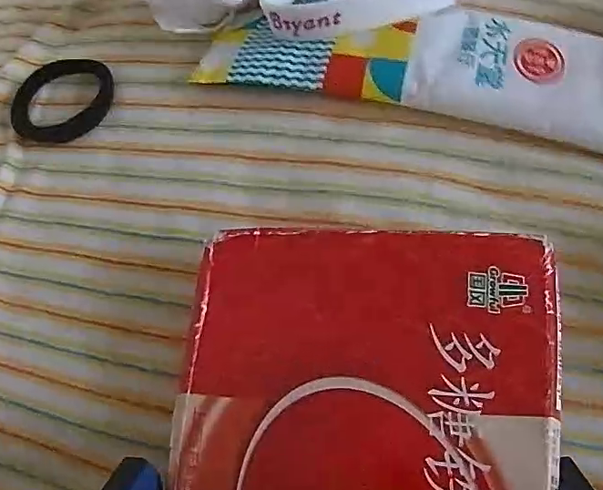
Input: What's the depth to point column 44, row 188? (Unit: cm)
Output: Looks like 17.0 cm.
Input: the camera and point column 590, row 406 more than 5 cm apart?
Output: Yep.
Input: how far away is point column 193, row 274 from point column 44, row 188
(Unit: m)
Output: 0.066 m
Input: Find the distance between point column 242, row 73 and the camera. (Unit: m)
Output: That's 0.165 m.
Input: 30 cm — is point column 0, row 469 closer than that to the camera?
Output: Yep.
